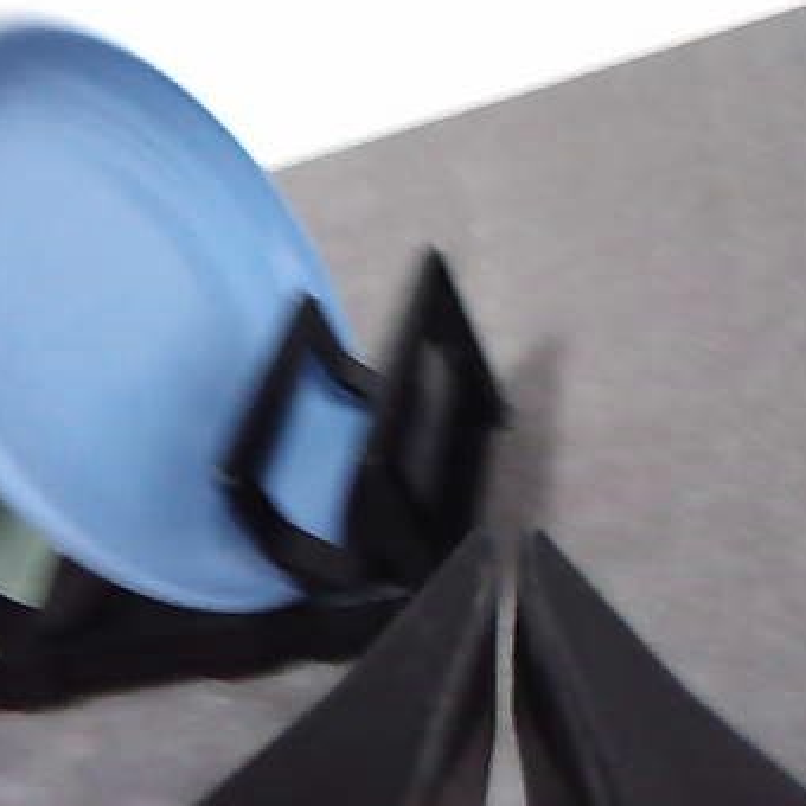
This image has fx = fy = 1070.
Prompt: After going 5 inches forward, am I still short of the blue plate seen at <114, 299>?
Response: Yep.

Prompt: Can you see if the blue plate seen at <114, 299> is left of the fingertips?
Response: Yep.

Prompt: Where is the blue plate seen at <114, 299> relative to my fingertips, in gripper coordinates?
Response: Left by 5.0 inches, down by 2.1 inches, forward by 8.9 inches.

